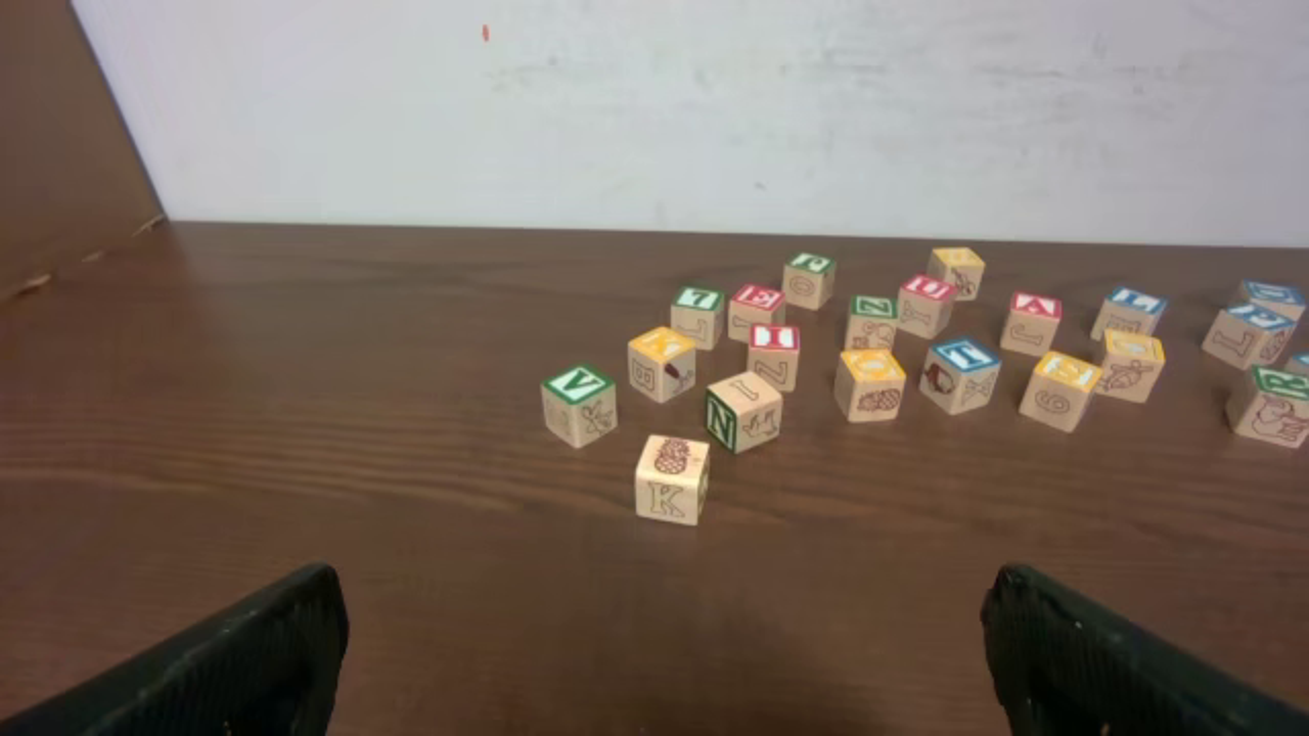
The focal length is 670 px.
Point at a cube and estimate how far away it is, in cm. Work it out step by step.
Location: (743, 401)
Endpoints: (706, 426), (780, 396)
Size in the image = sqrt((780 - 706)^2 + (426 - 396)^2) = 80 px
Real size: about 4.4 cm
Distance from the camera = focal length * real size / size in the image = 670 * 4.4 / 80 = 36.9 cm
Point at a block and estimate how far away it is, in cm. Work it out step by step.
Location: (675, 458)
Endpoints: (665, 519), (678, 438)
Size in the image = sqrt((678 - 665)^2 + (519 - 438)^2) = 82 px
Real size: about 3.9 cm
Distance from the camera = focal length * real size / size in the image = 670 * 3.9 / 82 = 31.9 cm
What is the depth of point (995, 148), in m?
0.553
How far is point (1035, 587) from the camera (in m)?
0.084
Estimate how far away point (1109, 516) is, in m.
0.322
